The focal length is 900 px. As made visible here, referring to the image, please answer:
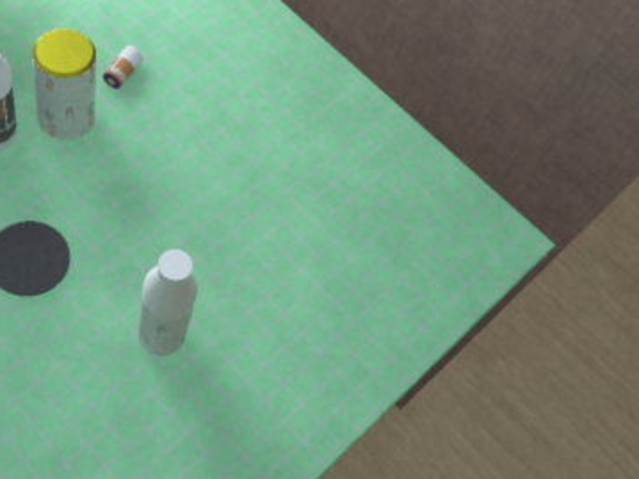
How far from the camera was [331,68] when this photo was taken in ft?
3.714

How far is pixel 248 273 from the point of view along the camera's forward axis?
0.972 metres

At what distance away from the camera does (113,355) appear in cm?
89.4

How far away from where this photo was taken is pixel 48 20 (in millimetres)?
1069

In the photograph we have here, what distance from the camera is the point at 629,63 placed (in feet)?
3.328

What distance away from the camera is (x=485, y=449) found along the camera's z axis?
1.894 meters

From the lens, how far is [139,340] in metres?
0.903

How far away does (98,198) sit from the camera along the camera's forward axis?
972 mm

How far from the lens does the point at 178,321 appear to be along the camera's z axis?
83.4cm
